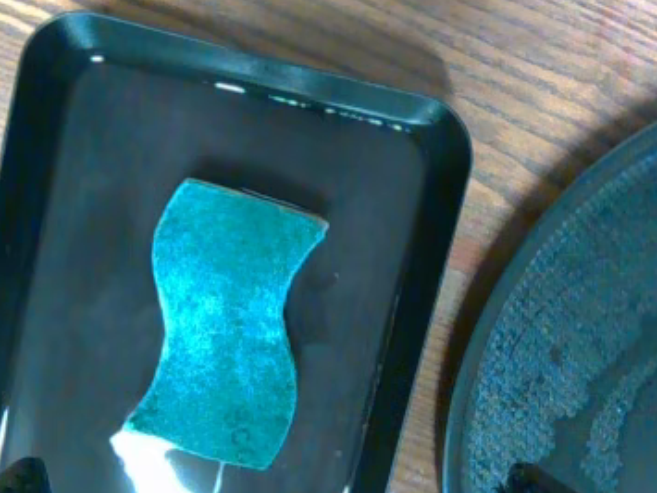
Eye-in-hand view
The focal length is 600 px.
**Give the depth of the spot at pixel 208,473 relative to the camera. Round it. Spell it out.**
twenty-nine centimetres

**how far is the sponge located at 226,325 from the rectangular tray located at 50,225 in real life
Round it. Spell it out.**
ten centimetres

**Is the spot at pixel 483,215 farther from the camera than the spot at pixel 137,410, or is it the other way around?**
the spot at pixel 483,215

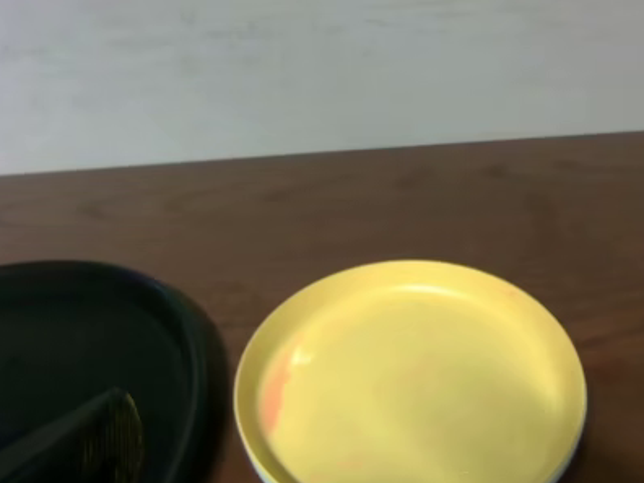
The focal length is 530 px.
**Give the depth of the tray located at 31,347 relative to the camera. Round it. Spell it out.**
thirty-nine centimetres

**how far is the tray located at 31,347 from the spot at pixel 373,210 in real life
Round it. Spell it out.**
twenty-nine centimetres

**Is the spot at pixel 477,243 farther from the camera than the spot at pixel 596,378, or is it the other way around?**
the spot at pixel 477,243

